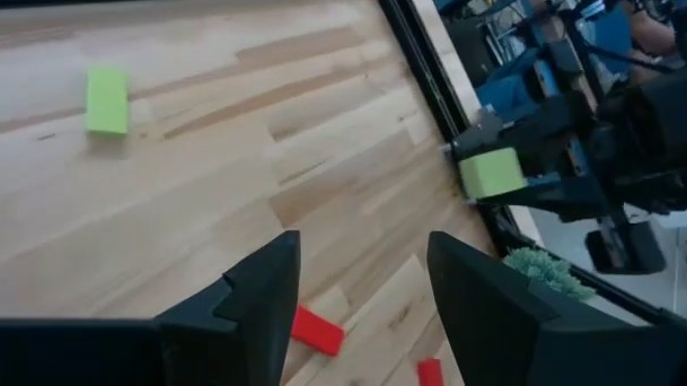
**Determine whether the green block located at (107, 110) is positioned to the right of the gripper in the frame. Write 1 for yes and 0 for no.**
0

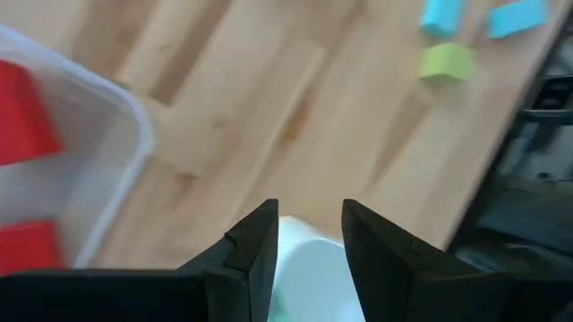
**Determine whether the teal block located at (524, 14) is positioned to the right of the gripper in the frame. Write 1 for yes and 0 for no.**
1

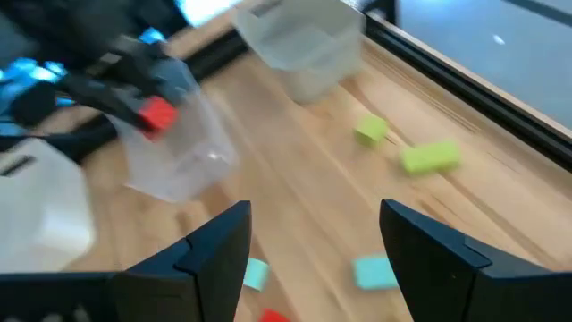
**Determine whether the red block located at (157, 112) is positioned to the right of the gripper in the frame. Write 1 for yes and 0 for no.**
0

